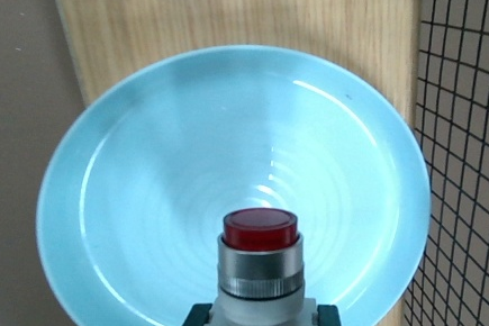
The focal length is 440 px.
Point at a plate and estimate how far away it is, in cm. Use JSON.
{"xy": [153, 187], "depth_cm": 20.7}
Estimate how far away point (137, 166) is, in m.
0.200
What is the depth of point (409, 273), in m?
0.233
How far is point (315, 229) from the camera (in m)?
0.232
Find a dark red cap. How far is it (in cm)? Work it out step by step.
Location: (260, 229)
Edges: (224, 229), (297, 229)
Size in pixels = 297 − 224 = 73 px
Actual size ≈ 2.2 cm
Depth = focal length × actual size ÷ size in pixels = 440 × 2.2 ÷ 73 = 13.3 cm
